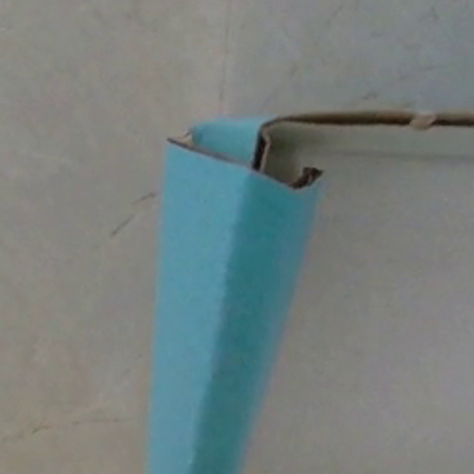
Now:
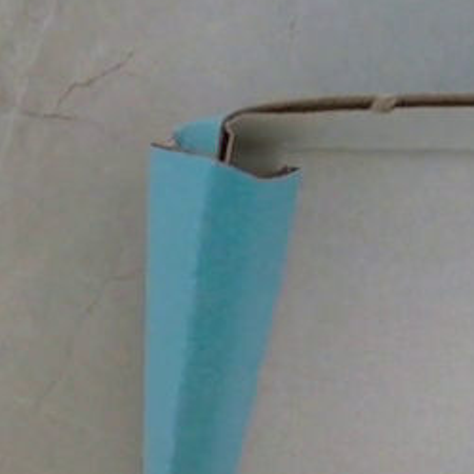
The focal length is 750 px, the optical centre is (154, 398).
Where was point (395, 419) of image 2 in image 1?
[349, 53]
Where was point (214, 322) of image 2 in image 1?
moved
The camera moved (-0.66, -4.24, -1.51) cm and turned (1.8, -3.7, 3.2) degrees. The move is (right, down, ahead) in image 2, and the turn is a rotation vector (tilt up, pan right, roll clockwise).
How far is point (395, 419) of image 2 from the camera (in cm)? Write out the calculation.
Same point in image 1: (349, 53)
Lens distortion: small
Without the rotation = (349, 53) rotated by (-1.8, 3.7, -3.2) degrees = (379, 64)
Disparity in y = 64 − 419 = -355 px
Pixels from centre = 64 − 398 = -334 px
Depth = (focal length × move down − pixels from centre × move ahead) / disparity = (750 × (-4.24) − (-334) × (-1.51)) / (-355) = (-3180 − 504.34) / (-355) = -3684.34 / (-355) = 10.4 cm
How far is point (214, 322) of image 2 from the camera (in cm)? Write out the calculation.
Same point in image 1: it moved, so can't triangulate
Estimated depth ≈ 7.4 cm
